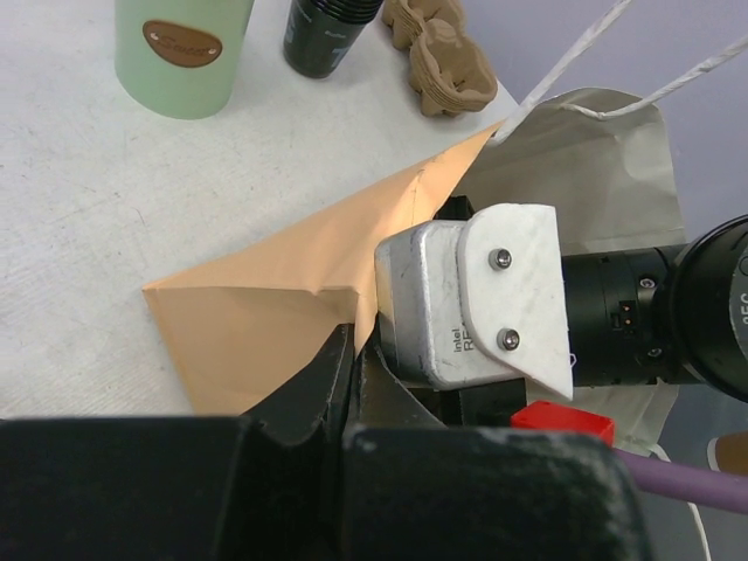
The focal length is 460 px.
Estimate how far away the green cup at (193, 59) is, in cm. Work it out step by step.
Actual size ~ 10.4 cm
Endpoints: (116, 59), (237, 59)
Apparent size = 237 - 116 = 121 px
Distance = focal length * actual size / apparent size = 460 * 10.4 / 121 = 39.5 cm
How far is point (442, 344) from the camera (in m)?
0.108
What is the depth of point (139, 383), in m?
0.338
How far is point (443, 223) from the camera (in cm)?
11.2
